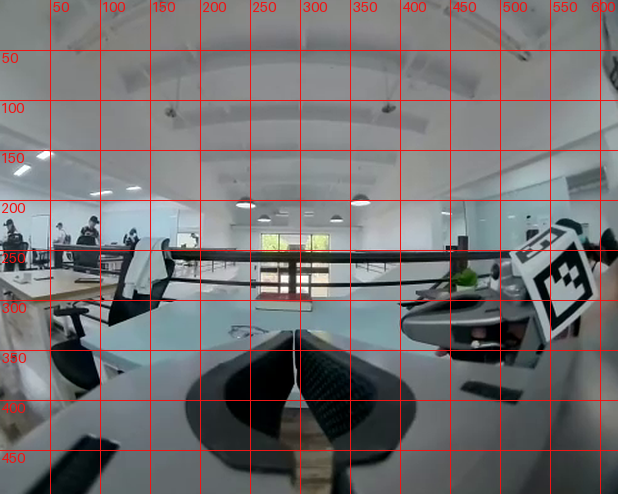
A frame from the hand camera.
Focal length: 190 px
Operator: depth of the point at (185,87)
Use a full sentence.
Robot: The z-distance from the camera to the point at (185,87) is 2.1 m.
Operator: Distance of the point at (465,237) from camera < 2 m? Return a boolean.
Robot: False
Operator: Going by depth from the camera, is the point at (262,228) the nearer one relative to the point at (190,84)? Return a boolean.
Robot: False
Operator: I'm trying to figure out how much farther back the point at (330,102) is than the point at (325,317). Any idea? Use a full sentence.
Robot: Measured from the camera, the point at (330,102) sits behind the point at (325,317) by 2.3 m.
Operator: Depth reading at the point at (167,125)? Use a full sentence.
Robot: The point at (167,125) sits 2.8 m from the camera.
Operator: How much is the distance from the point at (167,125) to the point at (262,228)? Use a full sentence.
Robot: The straight-line distance between the point at (167,125) and the point at (262,228) is 4.2 m.
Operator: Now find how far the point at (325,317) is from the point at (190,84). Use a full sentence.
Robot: The estimated distance from the point at (325,317) to the point at (190,84) is 3.7 m.
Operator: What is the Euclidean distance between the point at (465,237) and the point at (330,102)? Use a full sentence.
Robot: The vector from the point at (465,237) to the point at (330,102) has a length of 3.6 m.
